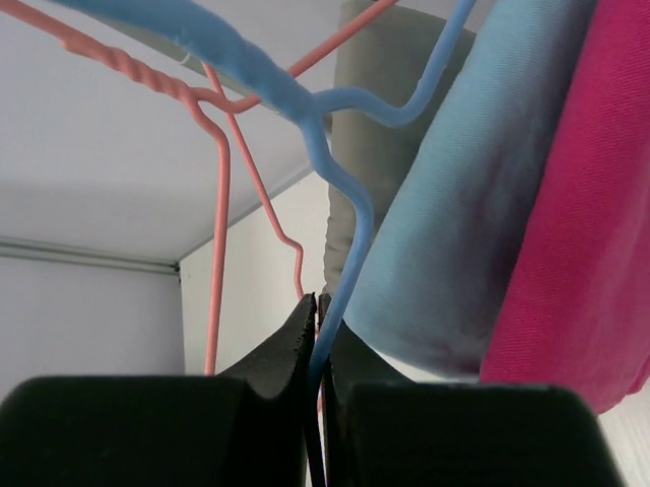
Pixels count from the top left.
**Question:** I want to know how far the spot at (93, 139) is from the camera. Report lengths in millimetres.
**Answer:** ~534 mm

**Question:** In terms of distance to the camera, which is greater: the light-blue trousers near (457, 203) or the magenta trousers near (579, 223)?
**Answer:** the light-blue trousers

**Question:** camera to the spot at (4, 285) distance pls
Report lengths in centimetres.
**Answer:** ~71.7 cm

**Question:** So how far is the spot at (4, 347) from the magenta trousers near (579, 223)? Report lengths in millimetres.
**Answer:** ~869 mm

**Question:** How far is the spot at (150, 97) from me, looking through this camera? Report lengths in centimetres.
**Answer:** ~48.4 cm

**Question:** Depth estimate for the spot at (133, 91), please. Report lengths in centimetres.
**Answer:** ~47.2 cm

